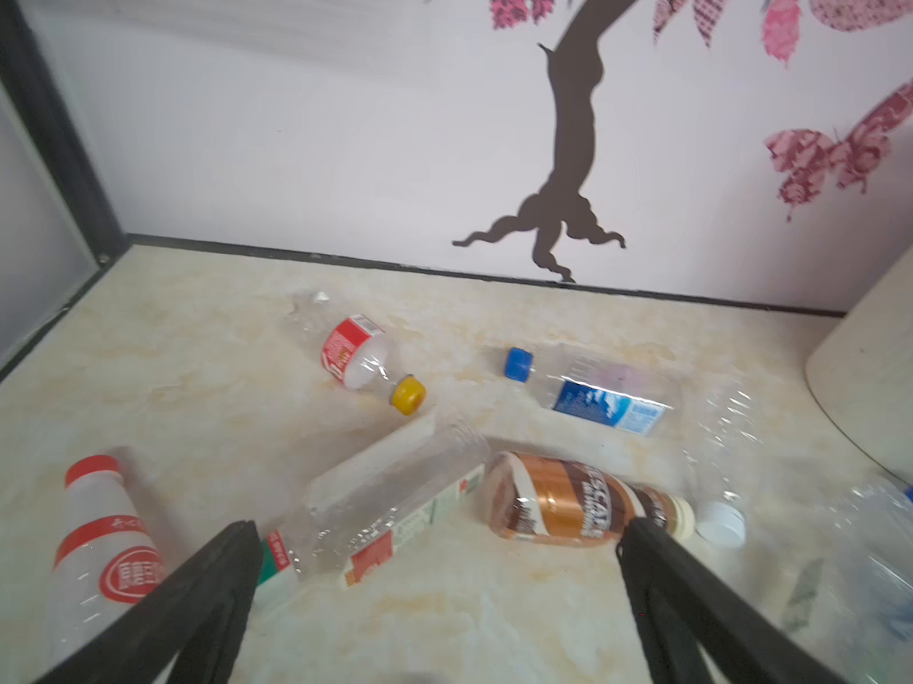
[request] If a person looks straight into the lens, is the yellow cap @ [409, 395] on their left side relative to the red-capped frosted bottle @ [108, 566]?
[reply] yes
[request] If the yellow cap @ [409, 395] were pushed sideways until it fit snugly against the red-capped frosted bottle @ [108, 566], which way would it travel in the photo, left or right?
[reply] left
